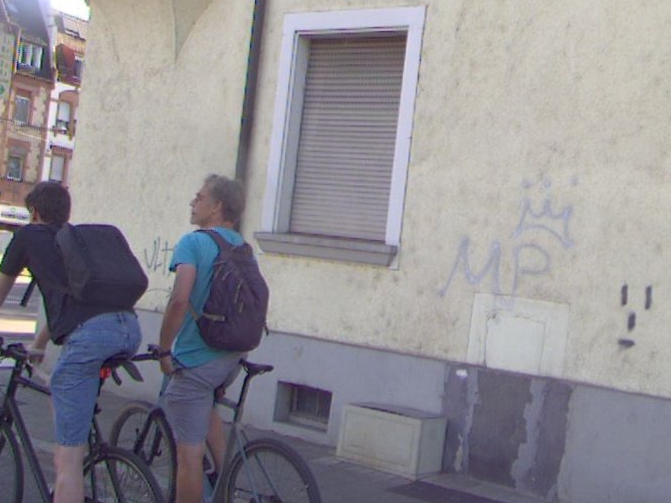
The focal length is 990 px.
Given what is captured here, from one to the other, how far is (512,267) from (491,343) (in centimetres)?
59

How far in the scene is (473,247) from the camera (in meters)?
7.73

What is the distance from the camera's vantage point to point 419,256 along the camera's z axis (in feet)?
26.3

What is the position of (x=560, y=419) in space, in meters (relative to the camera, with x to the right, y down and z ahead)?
(1.65, 1.18, 7.05)

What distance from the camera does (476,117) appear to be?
7.79 metres

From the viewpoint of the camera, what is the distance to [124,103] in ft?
34.2

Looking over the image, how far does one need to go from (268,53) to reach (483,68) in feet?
7.52

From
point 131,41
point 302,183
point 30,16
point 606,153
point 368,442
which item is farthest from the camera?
point 30,16

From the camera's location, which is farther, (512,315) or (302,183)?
(302,183)

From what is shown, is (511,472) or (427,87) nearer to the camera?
(511,472)

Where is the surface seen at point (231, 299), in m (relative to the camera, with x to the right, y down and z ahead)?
(-0.50, 0.24, 5.02)

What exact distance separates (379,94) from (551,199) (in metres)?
2.02

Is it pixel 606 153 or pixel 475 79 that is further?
pixel 475 79

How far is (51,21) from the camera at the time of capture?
71.3 metres

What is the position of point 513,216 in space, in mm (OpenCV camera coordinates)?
(1381, -258, 7519)

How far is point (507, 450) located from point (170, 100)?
482cm

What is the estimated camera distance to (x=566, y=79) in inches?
288

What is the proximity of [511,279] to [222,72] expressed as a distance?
3643 millimetres

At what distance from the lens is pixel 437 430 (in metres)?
7.43

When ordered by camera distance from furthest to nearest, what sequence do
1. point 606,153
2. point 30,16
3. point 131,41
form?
1. point 30,16
2. point 131,41
3. point 606,153

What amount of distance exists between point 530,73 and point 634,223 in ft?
4.64

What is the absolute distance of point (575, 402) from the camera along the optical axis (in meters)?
6.97

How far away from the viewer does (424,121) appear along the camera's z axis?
8096 millimetres
